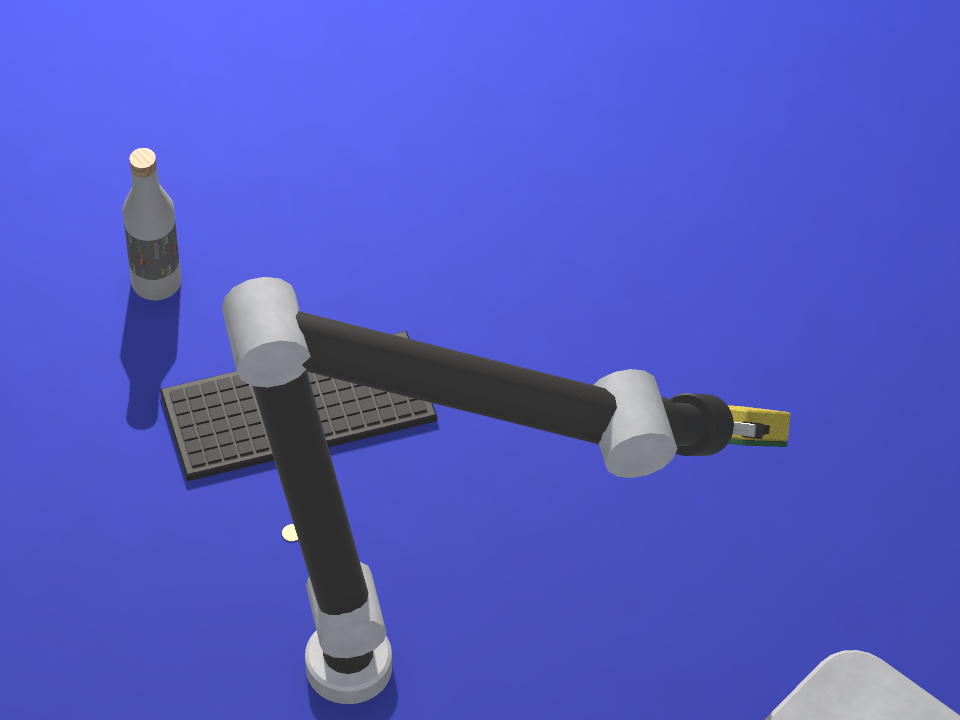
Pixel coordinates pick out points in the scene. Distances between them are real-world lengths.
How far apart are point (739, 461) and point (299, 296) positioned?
0.57m

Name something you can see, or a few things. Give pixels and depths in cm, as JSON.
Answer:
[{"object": "bottle", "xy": [150, 231], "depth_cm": 434.2}]

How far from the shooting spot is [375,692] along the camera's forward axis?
4.11 m

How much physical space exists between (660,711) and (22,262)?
980 millimetres

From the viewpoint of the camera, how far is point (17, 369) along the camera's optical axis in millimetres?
4387

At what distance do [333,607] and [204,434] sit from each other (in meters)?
0.40

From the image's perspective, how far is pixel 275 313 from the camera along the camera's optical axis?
358.4 centimetres

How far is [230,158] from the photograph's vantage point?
15.023 ft

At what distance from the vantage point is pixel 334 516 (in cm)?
385.3

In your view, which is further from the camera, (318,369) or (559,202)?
(559,202)

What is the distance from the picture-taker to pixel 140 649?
4.16 m

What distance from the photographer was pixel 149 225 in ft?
14.22

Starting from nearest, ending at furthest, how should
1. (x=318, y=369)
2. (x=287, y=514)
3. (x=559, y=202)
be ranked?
(x=318, y=369) → (x=287, y=514) → (x=559, y=202)

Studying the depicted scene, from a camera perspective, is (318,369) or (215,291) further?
(215,291)

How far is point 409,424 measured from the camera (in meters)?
4.33

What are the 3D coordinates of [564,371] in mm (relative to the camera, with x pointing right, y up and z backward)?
(100, -14, -4386)

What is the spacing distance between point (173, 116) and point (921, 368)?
983 millimetres

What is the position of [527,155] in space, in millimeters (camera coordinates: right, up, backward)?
(59, 252, -4583)
